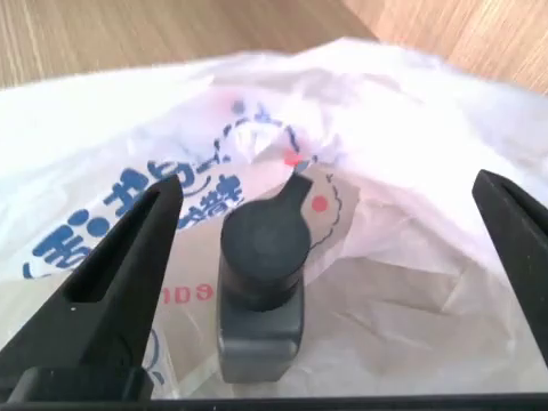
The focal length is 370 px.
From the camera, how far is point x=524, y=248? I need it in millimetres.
95
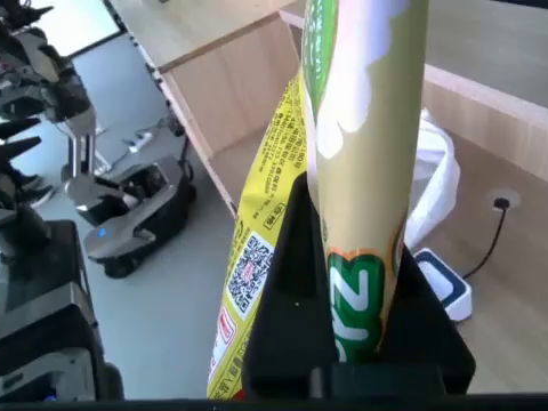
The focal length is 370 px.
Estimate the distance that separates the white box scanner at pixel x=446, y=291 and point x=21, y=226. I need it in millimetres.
770
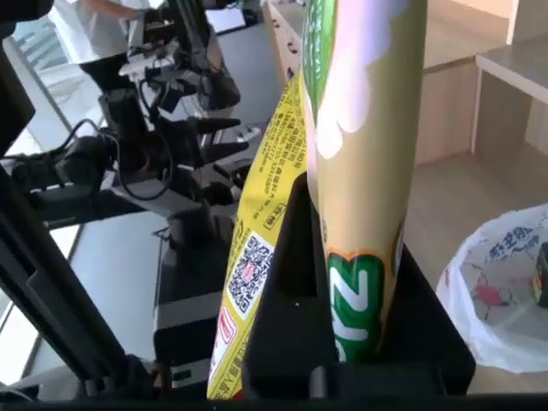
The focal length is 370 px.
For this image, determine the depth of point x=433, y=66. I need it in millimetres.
796
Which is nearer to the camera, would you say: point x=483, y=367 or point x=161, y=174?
point x=483, y=367
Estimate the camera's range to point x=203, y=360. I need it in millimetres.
664
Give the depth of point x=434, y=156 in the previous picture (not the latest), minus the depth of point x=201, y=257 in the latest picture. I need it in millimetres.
-143
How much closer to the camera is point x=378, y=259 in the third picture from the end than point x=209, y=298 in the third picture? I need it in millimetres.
449
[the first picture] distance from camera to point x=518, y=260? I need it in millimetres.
98
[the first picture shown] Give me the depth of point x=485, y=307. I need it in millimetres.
228
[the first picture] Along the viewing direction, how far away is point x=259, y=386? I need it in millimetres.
216
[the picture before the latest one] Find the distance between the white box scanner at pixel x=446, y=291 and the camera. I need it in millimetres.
525
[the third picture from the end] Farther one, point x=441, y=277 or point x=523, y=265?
point x=441, y=277
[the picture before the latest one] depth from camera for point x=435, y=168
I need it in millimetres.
653
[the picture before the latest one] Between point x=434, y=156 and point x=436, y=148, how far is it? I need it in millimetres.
23
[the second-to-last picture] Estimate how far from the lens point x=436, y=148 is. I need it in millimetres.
617
